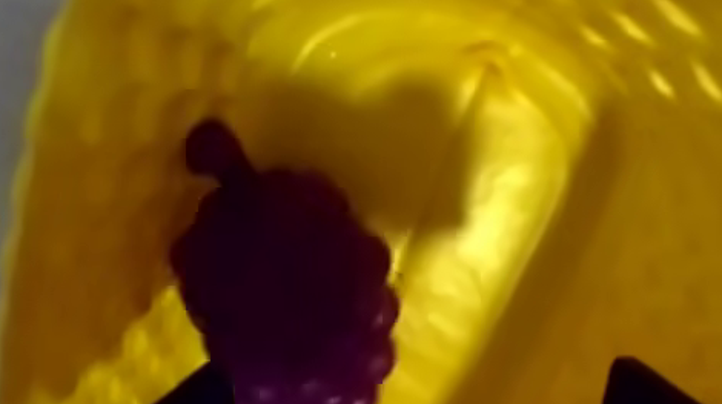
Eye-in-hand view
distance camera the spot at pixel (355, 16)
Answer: I'd say 20.5 cm.
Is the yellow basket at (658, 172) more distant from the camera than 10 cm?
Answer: yes
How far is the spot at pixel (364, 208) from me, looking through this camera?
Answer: 21.8 cm, roughly.
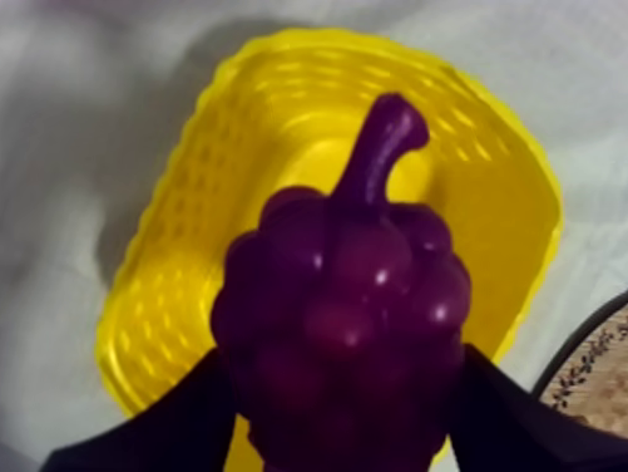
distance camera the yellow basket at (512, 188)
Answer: I'd say 26.3 cm.
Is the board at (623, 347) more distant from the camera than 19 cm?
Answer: yes
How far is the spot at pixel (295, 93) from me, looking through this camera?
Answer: 30.4 cm, roughly.
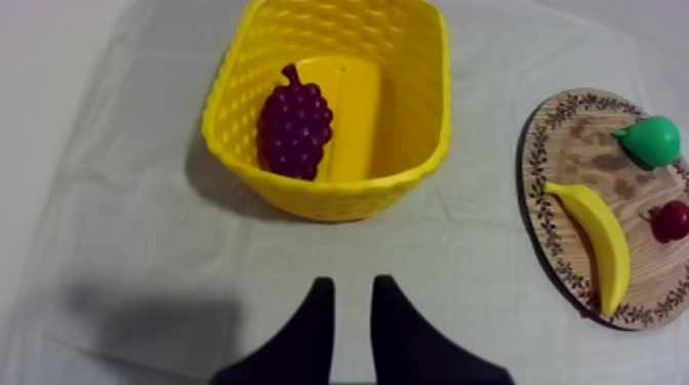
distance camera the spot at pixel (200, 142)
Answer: I'd say 42.2 cm.
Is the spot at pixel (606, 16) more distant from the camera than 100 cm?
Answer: no
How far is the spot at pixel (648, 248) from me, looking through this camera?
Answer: 38.0 cm, roughly.
